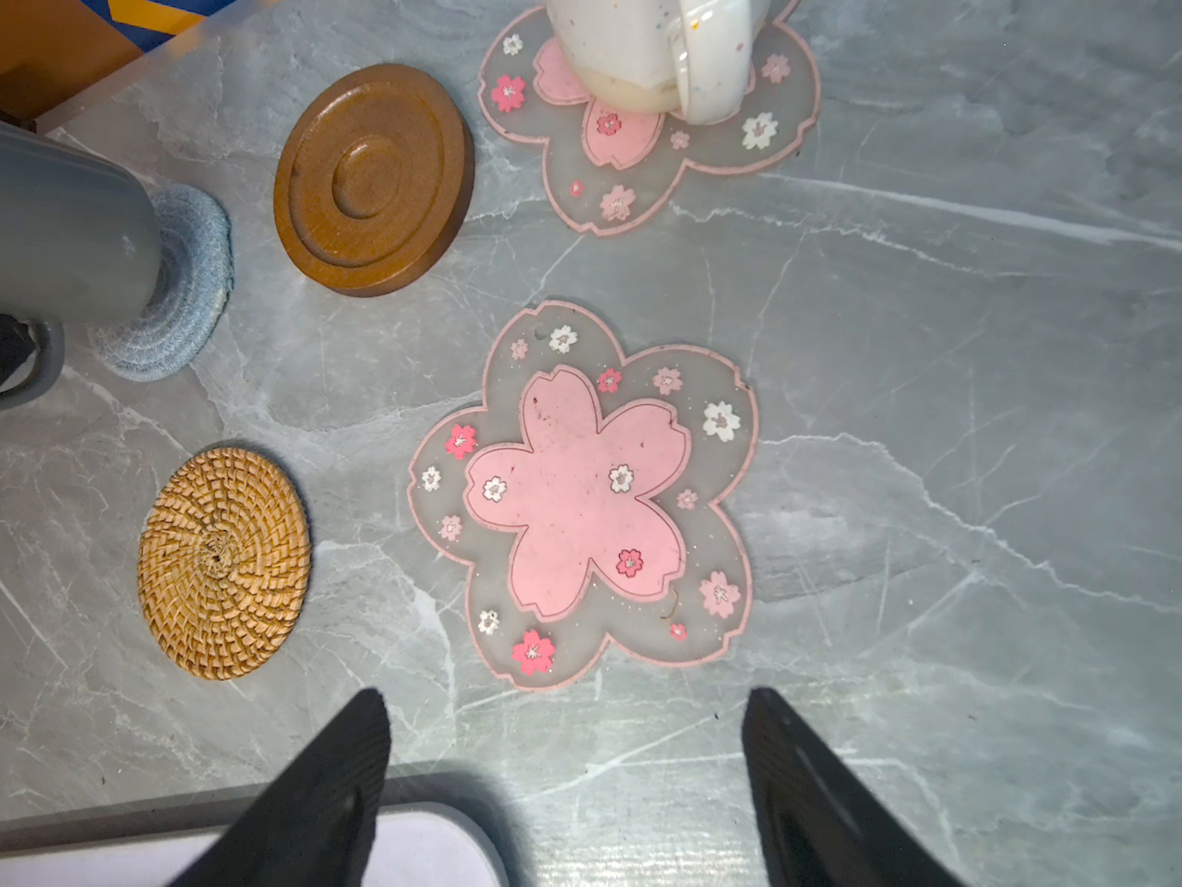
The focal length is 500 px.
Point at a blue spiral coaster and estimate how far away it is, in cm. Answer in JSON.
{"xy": [178, 306], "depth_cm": 27.6}
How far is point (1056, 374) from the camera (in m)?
0.17
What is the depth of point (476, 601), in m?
0.22
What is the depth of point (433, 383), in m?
0.24
